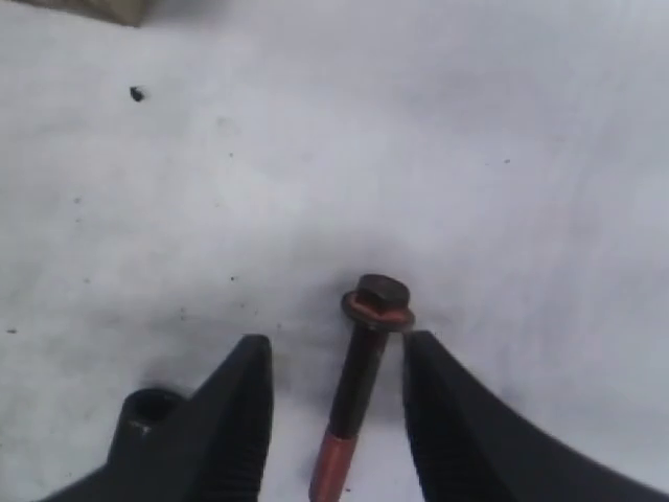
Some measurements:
1. what depth is the bolt at (362, 381) at
Report lengths in inches. Round it. Return JSON.
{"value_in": 6}
2. Compare the point at (538, 421) with the point at (121, 241): which one is closer to the camera? Return JSON.
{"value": "point at (121, 241)"}
3. Estimate the true distance between the bolt at (362, 381) and the point at (607, 397). Report lengths in inches. Round it. Return JSON.
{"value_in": 3}
4. Report the point-to-point distance between the point at (121, 241) and the point at (538, 421). Report lengths in inches. Round it. Return JSON.
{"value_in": 5}
